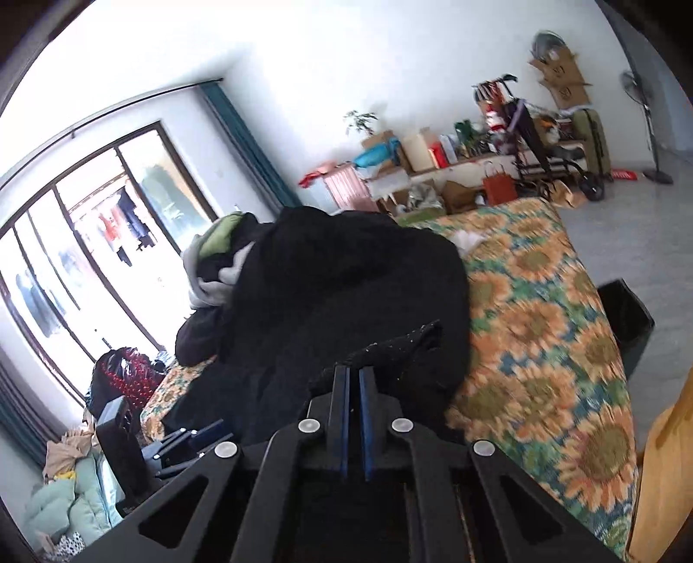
As far as I can tell, the surface at (511, 126) is 1.20 m from the camera.
The surface at (372, 102) appears at a camera distance of 2.00 m.
The distance between the lens and the surface at (492, 399) is 0.18 m.
Measured from the camera, the surface at (486, 348) is 0.22 m away.
Of the surface at (248, 292) and the surface at (484, 171), the camera is farther from the surface at (484, 171).
